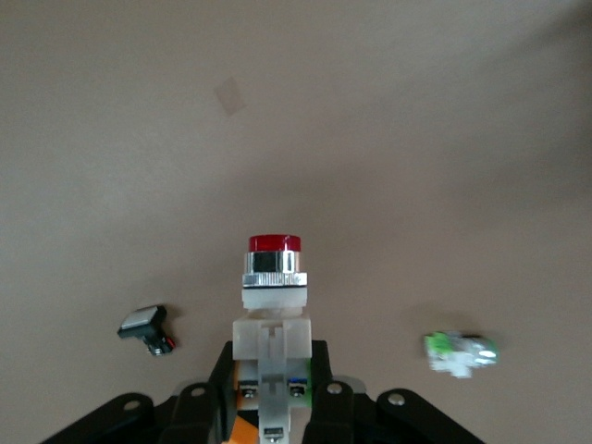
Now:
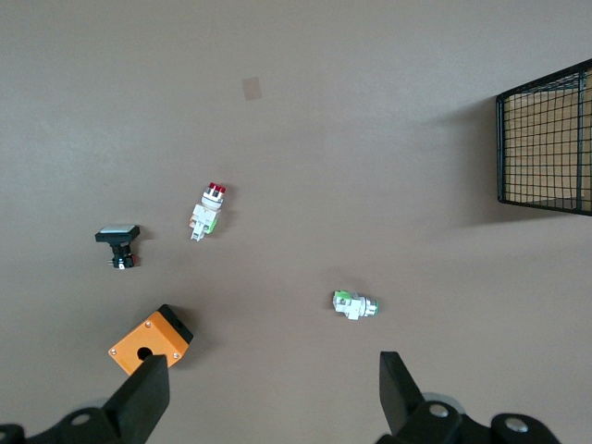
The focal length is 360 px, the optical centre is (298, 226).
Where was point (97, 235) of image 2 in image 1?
[120, 332]
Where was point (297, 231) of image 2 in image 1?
[353, 270]
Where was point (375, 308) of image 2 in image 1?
[491, 354]
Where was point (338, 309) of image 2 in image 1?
[437, 367]
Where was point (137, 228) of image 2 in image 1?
[161, 309]
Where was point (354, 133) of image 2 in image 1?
[399, 111]
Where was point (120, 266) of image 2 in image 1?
[159, 354]
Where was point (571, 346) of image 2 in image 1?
out of view
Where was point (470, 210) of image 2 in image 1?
out of view
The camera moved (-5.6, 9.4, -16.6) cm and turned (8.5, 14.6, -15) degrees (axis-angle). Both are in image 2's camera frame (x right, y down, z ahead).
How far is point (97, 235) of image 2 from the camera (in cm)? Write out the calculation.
Same point in image 1: (120, 332)
Lens distortion: small
Corrected for the turn = (120, 332) rotated by (-8.5, -14.6, 15) degrees = (-65, 343)
Disparity in x = -65 − 97 = -162 px
Pixels from centre = -65 − 298 = -363 px
Depth = (focal length × move right − pixels from centre × move ahead) ÷ disparity = (360 × (-5.6) − (-363) × (-16.6)) ÷ (-162) = (-2016 − 6025.8) ÷ (-162) = -8041.8 ÷ (-162) = 49.6 cm
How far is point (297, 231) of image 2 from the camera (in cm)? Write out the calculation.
Same point in image 1: (353, 270)
Lens distortion: small
Corrected for the turn = (353, 270) rotated by (-8.5, -14.6, 15) degrees = (241, 326)
Disparity in y = 326 − 231 = 95 px
Pixels from centre = 326 − 226 = 100 px
Depth = (focal length × move down − pixels from centre × move ahead) ÷ disparity = (360 × 9.4 − 100 × (-16.6)) ÷ 95 = (3384 − (-1660)) ÷ 95 = 5044 ÷ 95 = 53.1 cm
